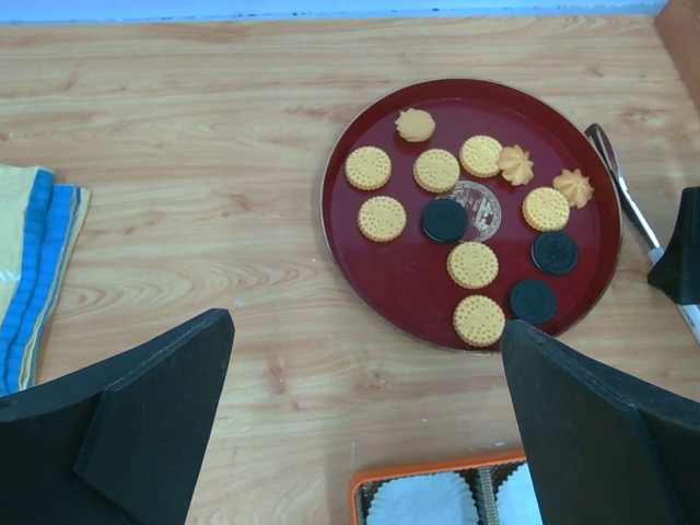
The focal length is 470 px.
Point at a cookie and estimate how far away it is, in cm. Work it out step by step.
Location: (473, 265)
Edges: (446, 265), (499, 265)
Span in pixels = 499 - 446 = 53 px
True span ≈ 5.1 cm
Distance from the camera = focal length · true span / span in pixels = 470 · 5.1 / 53 = 45.2 cm
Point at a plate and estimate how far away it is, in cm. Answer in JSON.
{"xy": [409, 290], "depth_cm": 45.8}
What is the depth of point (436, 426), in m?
0.423
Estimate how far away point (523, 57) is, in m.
0.561
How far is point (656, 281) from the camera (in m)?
0.449
